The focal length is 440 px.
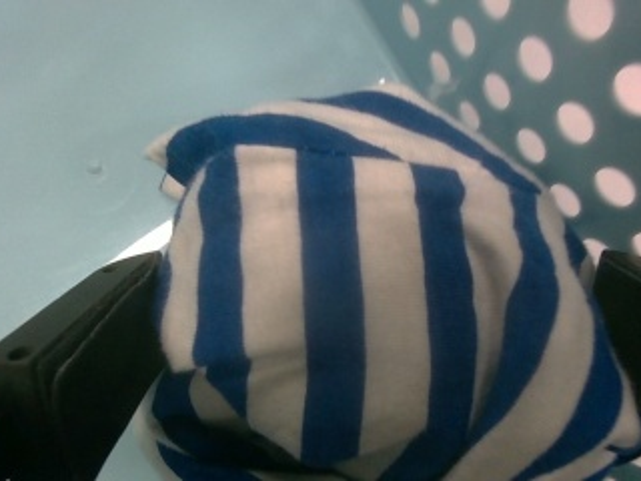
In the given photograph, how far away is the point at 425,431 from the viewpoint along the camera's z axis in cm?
7.5

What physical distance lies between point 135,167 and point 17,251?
0.144 ft

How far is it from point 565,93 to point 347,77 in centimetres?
7.1

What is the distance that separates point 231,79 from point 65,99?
0.168 feet

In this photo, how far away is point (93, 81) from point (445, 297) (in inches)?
4.93

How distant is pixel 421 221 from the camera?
7.7 centimetres

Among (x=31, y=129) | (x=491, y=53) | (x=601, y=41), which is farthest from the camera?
(x=31, y=129)

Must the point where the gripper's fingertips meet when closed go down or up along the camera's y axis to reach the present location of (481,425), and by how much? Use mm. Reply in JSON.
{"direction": "down", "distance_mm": 26}

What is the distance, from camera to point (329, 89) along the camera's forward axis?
5.44 inches

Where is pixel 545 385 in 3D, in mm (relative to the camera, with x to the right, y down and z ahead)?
(40, 26, 76)

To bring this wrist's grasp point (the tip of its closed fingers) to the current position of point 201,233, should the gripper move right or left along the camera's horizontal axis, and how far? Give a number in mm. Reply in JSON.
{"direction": "left", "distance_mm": 35}

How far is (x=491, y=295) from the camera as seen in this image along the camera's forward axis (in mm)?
77

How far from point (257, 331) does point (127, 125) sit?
9.5cm

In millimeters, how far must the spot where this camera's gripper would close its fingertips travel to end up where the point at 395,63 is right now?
68

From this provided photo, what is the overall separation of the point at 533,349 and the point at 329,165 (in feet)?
0.16

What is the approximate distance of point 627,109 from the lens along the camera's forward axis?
0.07m

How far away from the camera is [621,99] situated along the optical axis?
7.4 cm

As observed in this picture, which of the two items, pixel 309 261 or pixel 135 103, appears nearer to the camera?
pixel 309 261

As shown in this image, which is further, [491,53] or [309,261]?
[491,53]

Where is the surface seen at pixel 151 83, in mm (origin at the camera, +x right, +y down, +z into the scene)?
(-53, -49, 137)

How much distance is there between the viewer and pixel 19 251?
135mm

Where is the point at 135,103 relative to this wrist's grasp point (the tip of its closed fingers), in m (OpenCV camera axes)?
(-0.071, -0.050, 0.024)

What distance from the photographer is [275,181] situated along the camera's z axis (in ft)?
0.26

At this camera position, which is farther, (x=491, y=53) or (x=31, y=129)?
(x=31, y=129)

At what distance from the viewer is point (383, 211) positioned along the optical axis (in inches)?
3.03

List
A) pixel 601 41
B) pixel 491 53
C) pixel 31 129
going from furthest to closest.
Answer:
pixel 31 129, pixel 491 53, pixel 601 41

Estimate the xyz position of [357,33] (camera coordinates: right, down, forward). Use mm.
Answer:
(12, -67, 139)
